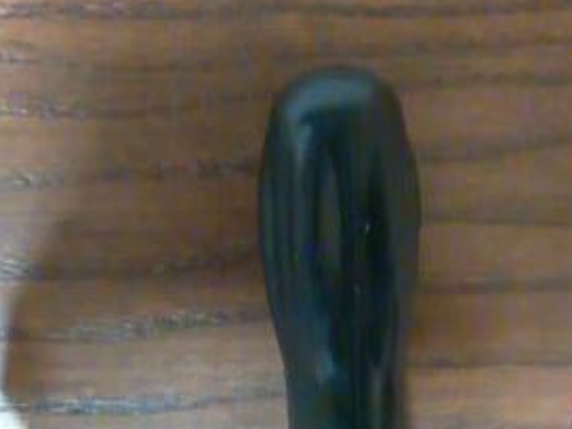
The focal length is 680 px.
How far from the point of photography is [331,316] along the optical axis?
3.73 inches

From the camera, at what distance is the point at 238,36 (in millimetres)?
108

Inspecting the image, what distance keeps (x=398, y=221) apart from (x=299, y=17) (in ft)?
0.122

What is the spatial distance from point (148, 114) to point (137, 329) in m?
0.035

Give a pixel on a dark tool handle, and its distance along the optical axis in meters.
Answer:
(341, 244), 0.093 meters

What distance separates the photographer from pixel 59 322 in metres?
0.109

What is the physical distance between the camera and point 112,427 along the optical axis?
0.111 meters

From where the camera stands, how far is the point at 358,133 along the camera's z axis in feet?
0.306

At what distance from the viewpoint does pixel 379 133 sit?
3.71 inches

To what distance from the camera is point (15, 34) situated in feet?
0.344

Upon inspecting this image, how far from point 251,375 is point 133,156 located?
40mm

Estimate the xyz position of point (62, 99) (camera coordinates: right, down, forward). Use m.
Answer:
(-0.035, -0.018, 0.106)

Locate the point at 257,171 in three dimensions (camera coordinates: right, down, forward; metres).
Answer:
(-0.005, -0.007, 0.110)

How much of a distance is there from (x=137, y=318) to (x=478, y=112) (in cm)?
6.5

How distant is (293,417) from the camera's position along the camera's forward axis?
0.102m
